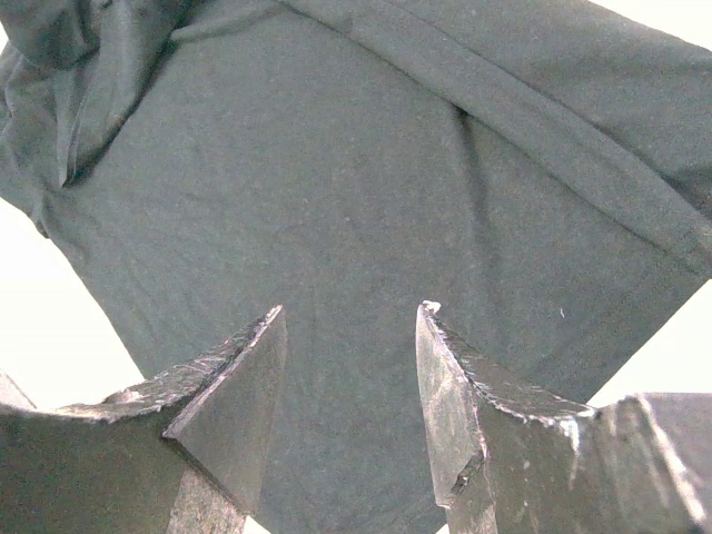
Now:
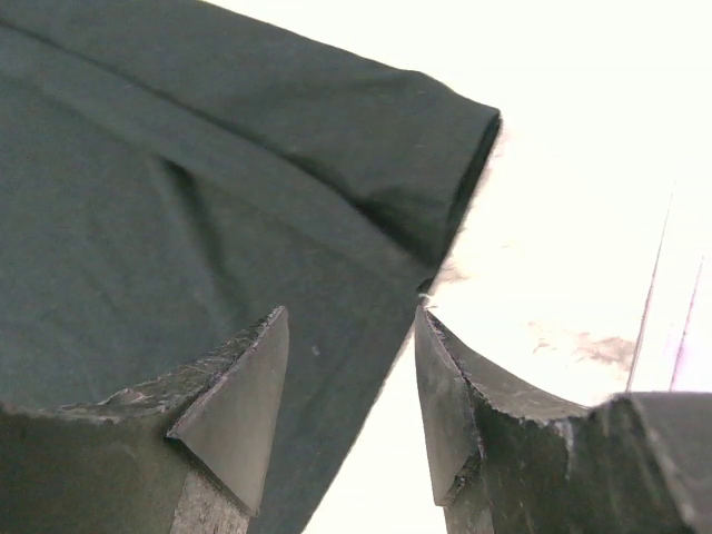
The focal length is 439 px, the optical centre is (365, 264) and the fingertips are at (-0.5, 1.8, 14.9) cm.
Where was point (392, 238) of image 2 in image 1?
[705, 216]
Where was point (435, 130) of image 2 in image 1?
out of view
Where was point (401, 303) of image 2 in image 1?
[672, 284]
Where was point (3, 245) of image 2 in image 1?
[269, 161]
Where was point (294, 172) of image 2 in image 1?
[598, 138]
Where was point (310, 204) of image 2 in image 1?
[611, 170]
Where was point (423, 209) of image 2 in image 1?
out of view
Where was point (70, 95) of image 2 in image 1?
[380, 40]
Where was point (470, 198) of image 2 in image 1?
out of view
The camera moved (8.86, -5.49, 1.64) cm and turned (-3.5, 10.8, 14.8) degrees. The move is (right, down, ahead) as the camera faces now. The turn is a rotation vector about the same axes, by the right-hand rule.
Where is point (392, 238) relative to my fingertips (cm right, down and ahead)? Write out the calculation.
Match in image 1: (705, 216)
Lens distortion: small
Without the rotation = (705, 216) rotated by (3.5, -10.8, -14.8) degrees = (569, 128)
Parallax in x = 569 - 392 = 177 px
Pixels from centre = 569 - 365 = 204 px
Depth = (focal length * move right - pixels from centre * move ahead) / parallax = (439 * 8.86 - 204 * 1.64) / 177 = (3889.54 - 334.56) / 177 = 3554.98 / 177 = 20.1 cm
Right of the camera = (x - centre x) * depth / focal length = (392 - 365) * 20.1 / 439 = 1.2 cm
Down from the camera = (y - centre y) * depth / focal length = (238 - 264) * 20.1 / 439 = -1.2 cm
Offset = (right, down, depth) - fingertips = (1.2, -1.2, 20.1) - (-0.5, 1.8, 14.9) = (1.7, -3.0, 5.2) cm
Between the fingers? no
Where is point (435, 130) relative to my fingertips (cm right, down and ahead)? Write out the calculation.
Match in image 1: out of view, so can't triangulate
Estimated depth ~ 19.7 cm
Right of the camera = (x - centre x) * depth / focal length = (435 - 365) * 19.7 / 439 = 3.1 cm
Down from the camera = (y - centre y) * depth / focal length = (130 - 264) * 19.7 / 439 = -6.0 cm
Offset = (right, down, depth) - fingertips = (3.1, -6.0, 19.7) - (-0.5, 1.8, 14.9) = (3.6, -7.8, 4.8) cm
Between the fingers? no
